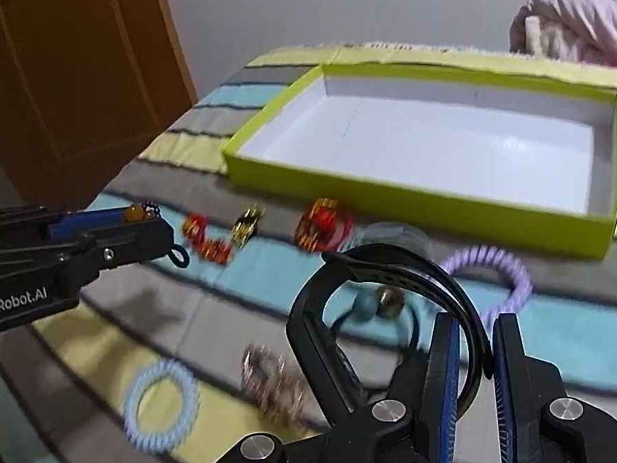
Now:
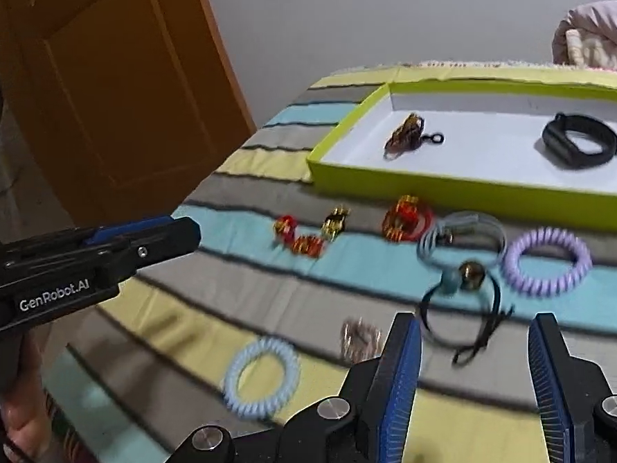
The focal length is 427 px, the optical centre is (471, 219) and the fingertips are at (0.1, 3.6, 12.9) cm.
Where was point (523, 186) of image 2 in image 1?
[459, 194]
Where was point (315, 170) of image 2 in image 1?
[230, 163]
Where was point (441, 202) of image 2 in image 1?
[364, 208]
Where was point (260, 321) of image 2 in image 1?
[161, 338]
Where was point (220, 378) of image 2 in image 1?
[120, 403]
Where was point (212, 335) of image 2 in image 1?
[114, 349]
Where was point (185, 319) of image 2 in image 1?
[90, 328]
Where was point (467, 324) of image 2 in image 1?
[381, 360]
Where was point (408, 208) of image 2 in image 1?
[324, 213]
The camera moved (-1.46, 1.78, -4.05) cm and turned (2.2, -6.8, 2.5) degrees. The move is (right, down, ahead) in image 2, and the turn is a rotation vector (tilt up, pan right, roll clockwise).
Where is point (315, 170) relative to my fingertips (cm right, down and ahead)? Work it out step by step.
In image 1: (230, 163)
Lens distortion: too large to triangulate
Estimated depth ≈ 33.7 cm
Right of the camera ≈ -13.0 cm
Down from the camera ≈ -4.1 cm
Offset = (right, down, depth) − fingertips = (-13.0, -4.1, 33.7) − (0.1, 3.6, 12.9) = (-13.1, -7.7, 20.8) cm
Would closing now pinch that exact spot? no
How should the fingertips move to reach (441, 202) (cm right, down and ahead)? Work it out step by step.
In image 1: (364, 208)
Lens distortion: too large to triangulate
Estimated depth ≈ 30.7 cm
Right of the camera = (x − centre x) × depth / focal length = (441 − 471) × 30.7 / 427 = -2.2 cm
Down from the camera = (y − centre y) × depth / focal length = (202 − 219) × 30.7 / 427 = -1.2 cm
Offset = (right, down, depth) − fingertips = (-2.2, -1.2, 30.7) − (0.1, 3.6, 12.9) = (-2.3, -4.8, 17.8) cm
Would closing now pinch that exact spot? no
